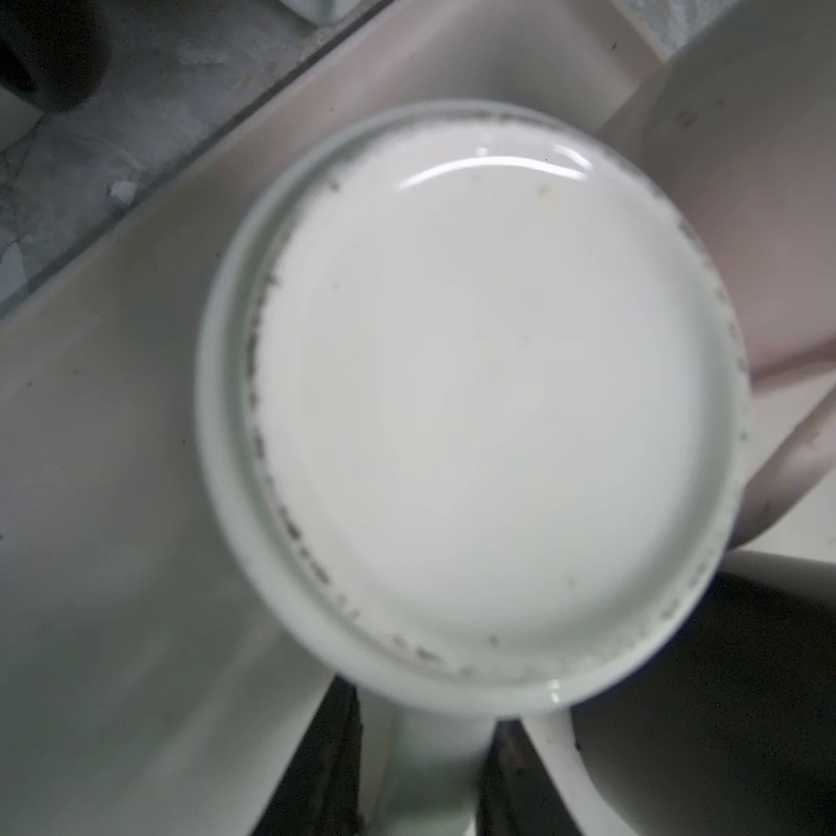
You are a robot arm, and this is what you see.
If this photo were rotated 90 degrees counterclockwise, would the upside-down white glazed mug at (x=478, y=420) be below or above the pale pink mug at (x=816, y=233)? -> below
Shifting the gripper to the camera's left: is that moving closer to the pale pink mug at (x=816, y=233)? -> no
